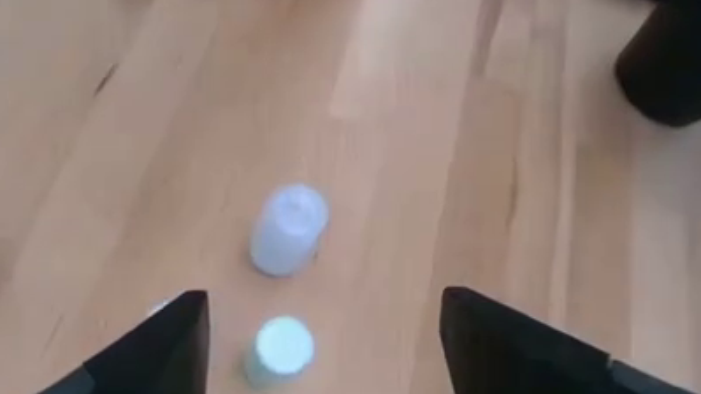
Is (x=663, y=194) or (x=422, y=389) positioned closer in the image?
(x=422, y=389)

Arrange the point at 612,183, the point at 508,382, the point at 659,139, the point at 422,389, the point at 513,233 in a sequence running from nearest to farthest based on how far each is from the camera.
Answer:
the point at 508,382 < the point at 422,389 < the point at 513,233 < the point at 612,183 < the point at 659,139

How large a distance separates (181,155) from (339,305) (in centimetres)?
13.6

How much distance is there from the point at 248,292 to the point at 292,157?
3.88 inches

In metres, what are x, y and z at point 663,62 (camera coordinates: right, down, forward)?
(0.235, -0.101, 0.472)

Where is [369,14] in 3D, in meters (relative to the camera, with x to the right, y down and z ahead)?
(0.013, -0.141, 0.458)

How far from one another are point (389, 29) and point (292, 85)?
0.332ft

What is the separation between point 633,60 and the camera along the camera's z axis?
1.636ft

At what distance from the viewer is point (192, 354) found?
8.9cm

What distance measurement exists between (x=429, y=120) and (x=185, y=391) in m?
0.366

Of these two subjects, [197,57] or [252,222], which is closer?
[252,222]

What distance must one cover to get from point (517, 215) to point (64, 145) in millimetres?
307

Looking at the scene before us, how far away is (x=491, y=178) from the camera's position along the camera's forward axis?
16.75 inches

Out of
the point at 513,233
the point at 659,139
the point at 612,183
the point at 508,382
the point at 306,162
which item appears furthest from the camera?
the point at 659,139

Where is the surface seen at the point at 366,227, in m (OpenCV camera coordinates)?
(0.009, 0.020, 0.375)

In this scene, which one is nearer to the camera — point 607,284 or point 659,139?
point 607,284

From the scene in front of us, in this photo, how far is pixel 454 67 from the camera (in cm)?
46.2

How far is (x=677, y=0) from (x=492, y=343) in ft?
1.492

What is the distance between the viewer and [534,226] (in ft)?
1.377

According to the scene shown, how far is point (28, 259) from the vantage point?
29.7 cm

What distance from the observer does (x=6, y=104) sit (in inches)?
13.02

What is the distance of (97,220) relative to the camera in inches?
12.56

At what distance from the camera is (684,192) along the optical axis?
480mm
